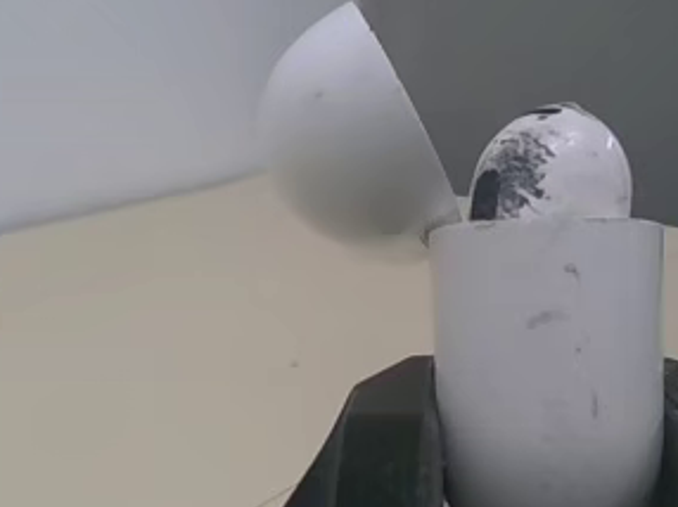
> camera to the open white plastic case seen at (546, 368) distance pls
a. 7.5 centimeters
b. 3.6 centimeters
a
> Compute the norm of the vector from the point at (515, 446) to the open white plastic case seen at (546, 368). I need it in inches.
0.3 inches
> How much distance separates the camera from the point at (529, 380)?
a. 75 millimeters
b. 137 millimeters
a
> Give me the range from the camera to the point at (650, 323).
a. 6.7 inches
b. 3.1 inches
b
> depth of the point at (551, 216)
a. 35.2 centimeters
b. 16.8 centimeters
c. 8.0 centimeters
c
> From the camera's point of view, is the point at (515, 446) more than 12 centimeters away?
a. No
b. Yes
a
